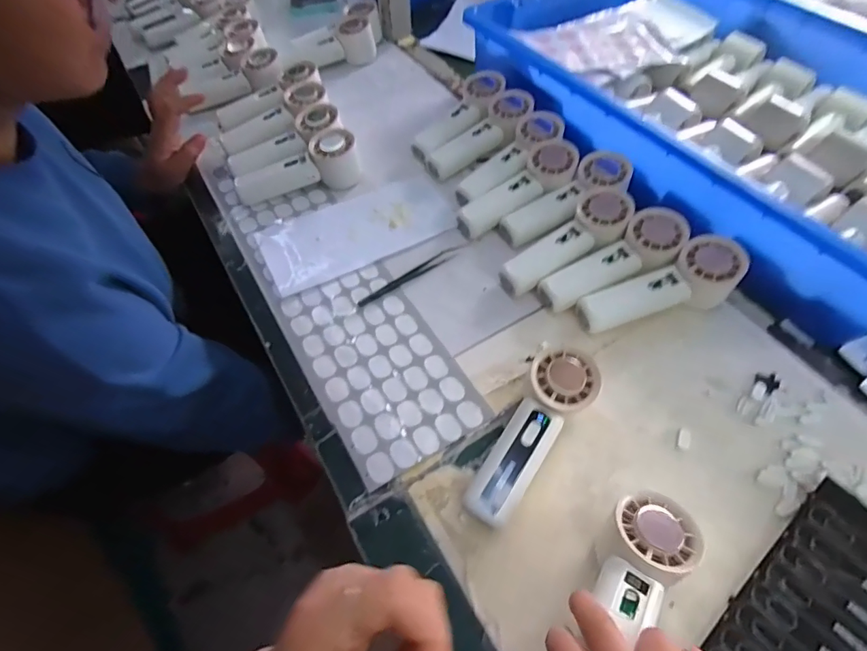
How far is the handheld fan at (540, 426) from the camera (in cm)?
37.2
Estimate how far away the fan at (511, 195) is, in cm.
52.3
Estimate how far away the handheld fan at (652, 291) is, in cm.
43.6
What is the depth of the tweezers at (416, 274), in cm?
49.1
